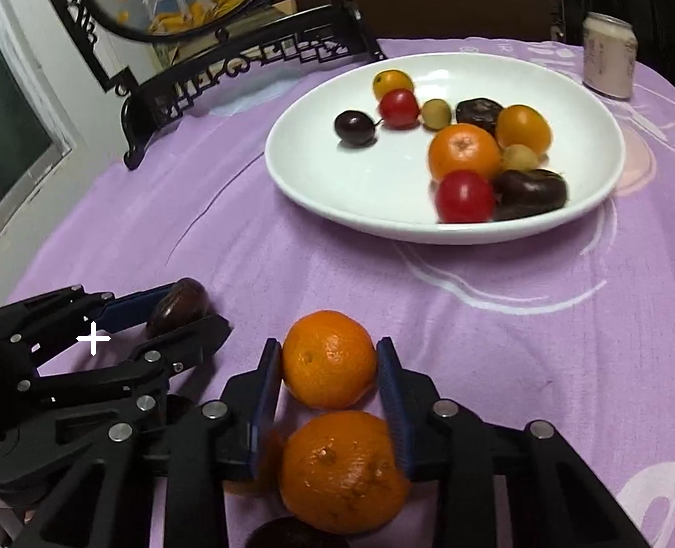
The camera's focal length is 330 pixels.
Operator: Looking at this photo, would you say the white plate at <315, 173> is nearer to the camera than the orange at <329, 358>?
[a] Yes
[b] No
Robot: b
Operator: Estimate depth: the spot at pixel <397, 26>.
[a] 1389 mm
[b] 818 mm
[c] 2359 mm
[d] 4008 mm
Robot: b
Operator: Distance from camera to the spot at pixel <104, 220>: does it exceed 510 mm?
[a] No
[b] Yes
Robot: a
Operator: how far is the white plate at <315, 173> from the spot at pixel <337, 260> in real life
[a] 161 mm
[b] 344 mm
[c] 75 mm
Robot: c
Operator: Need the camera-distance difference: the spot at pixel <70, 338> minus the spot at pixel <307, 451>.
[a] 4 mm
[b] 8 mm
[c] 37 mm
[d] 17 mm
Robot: c
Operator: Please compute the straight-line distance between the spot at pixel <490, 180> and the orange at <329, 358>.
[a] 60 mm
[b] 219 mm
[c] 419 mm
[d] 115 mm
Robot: d
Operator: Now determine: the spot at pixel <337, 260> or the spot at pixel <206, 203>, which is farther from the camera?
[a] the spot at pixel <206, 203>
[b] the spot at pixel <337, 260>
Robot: a
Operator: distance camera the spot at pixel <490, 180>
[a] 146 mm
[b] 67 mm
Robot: a
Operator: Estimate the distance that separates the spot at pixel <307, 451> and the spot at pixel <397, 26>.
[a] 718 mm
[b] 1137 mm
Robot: b
